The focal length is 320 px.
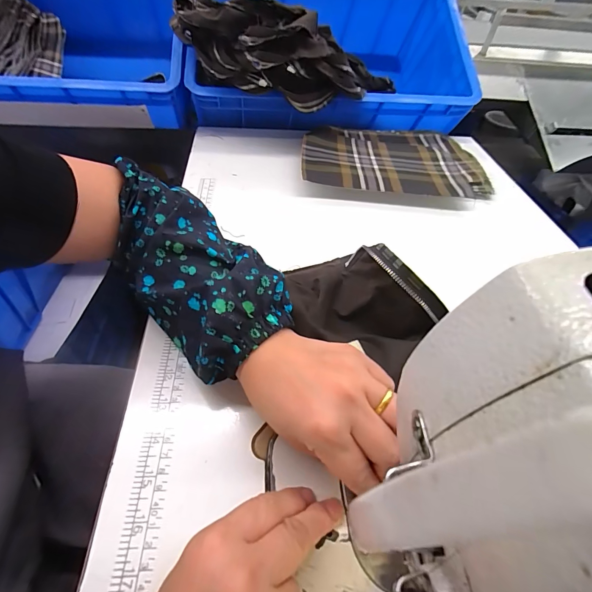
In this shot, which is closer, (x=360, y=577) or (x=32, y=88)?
(x=360, y=577)

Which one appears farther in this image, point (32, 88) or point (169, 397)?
point (32, 88)

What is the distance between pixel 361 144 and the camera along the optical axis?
53.7 centimetres

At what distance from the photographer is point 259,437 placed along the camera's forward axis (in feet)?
0.871

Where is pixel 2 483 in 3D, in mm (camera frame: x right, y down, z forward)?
(-249, 156, 277)

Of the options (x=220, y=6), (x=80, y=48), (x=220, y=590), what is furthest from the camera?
(x=80, y=48)

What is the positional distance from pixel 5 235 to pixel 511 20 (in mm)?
1220

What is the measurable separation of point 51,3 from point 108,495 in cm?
89.7

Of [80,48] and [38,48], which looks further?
[80,48]

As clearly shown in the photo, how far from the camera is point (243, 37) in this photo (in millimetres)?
431

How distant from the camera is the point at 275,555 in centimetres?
18.3

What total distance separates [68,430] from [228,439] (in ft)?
0.619

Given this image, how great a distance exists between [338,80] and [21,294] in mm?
702

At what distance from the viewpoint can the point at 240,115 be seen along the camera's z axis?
0.552 metres

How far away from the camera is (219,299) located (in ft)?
0.789

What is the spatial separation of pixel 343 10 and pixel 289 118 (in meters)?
0.395

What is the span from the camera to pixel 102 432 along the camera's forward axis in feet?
1.094

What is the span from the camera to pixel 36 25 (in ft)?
1.779

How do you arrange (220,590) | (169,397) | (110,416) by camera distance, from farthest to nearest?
(110,416)
(169,397)
(220,590)

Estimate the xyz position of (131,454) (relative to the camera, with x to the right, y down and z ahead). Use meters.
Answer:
(-0.123, 0.116, 0.247)

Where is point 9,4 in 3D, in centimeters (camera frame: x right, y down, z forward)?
(-52.1, -53.2, 50.8)

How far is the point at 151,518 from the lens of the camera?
0.740 feet
